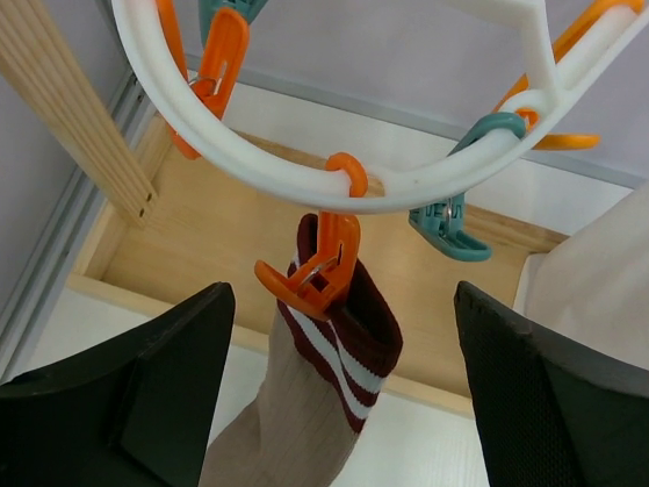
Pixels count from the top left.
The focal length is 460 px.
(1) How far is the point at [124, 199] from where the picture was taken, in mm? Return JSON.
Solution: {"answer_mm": 483}
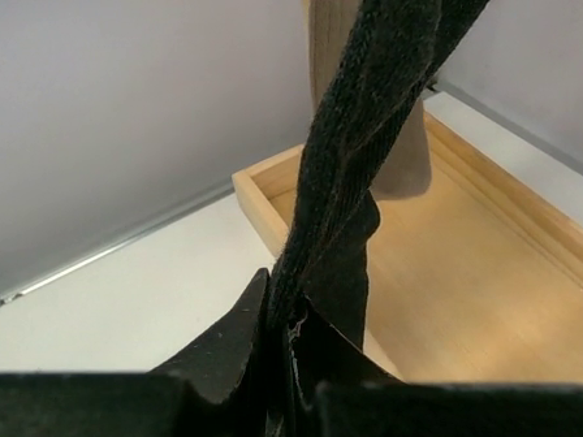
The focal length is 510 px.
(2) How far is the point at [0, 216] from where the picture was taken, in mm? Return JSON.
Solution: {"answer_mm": 547}
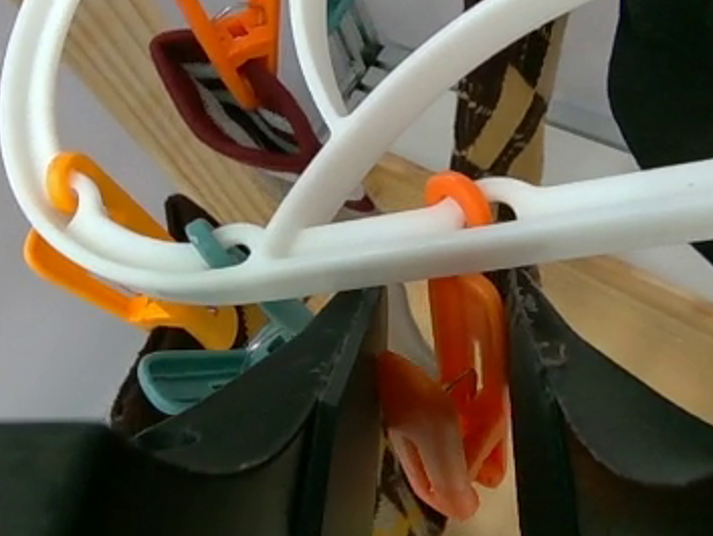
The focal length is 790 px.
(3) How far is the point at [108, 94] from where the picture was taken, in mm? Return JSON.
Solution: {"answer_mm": 368}
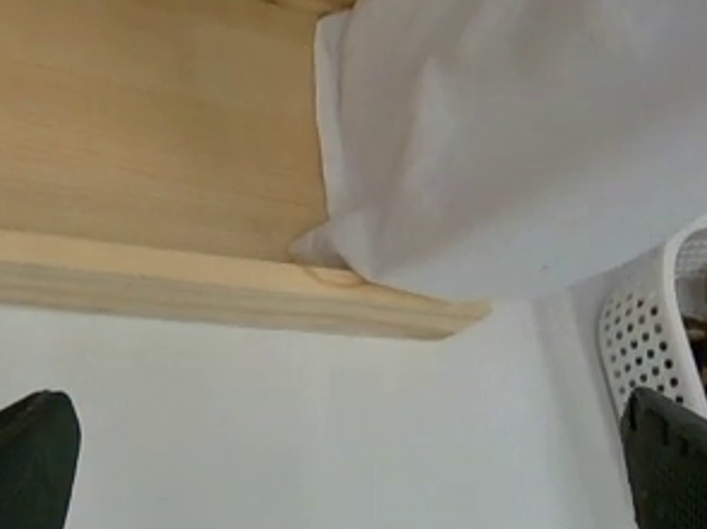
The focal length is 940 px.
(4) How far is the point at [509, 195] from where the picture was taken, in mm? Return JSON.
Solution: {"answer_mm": 437}
